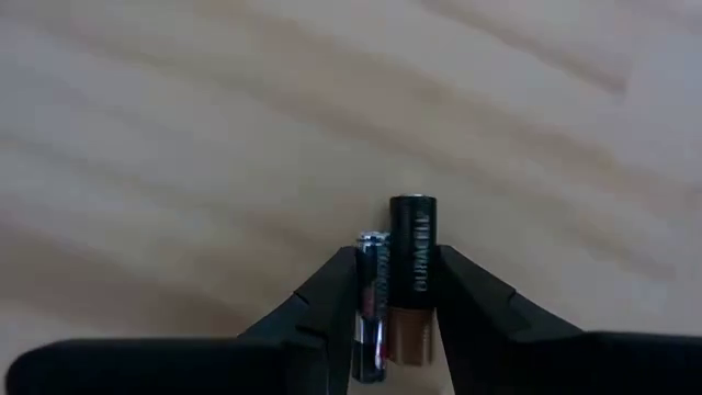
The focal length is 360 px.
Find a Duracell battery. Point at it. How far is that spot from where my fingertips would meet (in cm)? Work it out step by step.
Where the fingertips would meet: pixel (388, 260), depth: about 10.9 cm
Duracell battery: pixel (412, 207), depth: about 10.2 cm
Forward = object depth - fingertip depth = 10.2 - 10.9 = -0.7 cm
Right of the fingertips: about 0.6 cm
Down from the fingertips: about -1.6 cm
Distance = sqrt(forward^2 + right^2 + down^2) = sqrt((-0.7)^2 + 0.6^2 + (-1.6)^2) = 1.8 cm
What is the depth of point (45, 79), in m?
0.11
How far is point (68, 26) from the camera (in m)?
0.11
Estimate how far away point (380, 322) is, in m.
0.10
